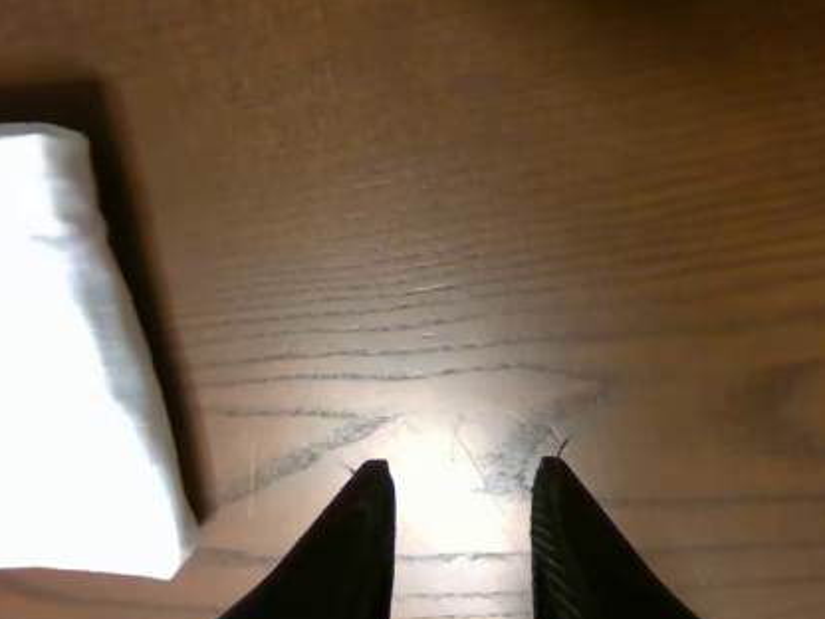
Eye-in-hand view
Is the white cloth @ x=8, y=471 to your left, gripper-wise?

Yes

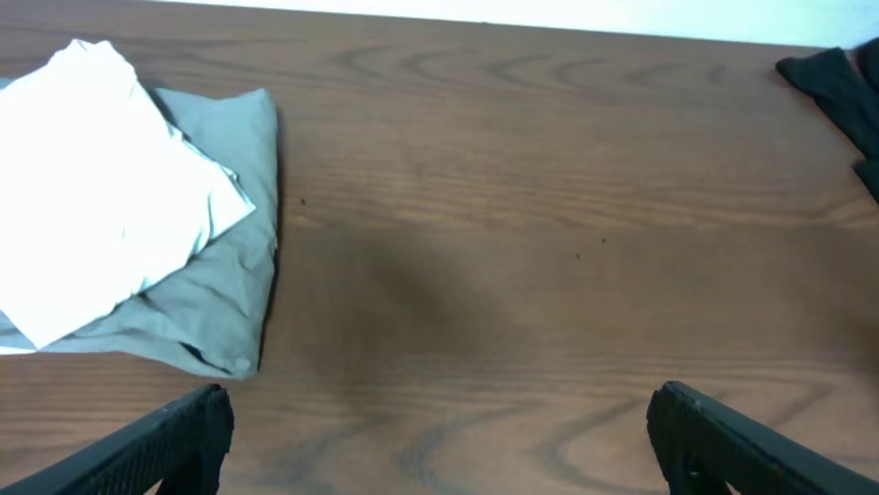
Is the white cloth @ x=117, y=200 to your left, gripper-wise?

Yes

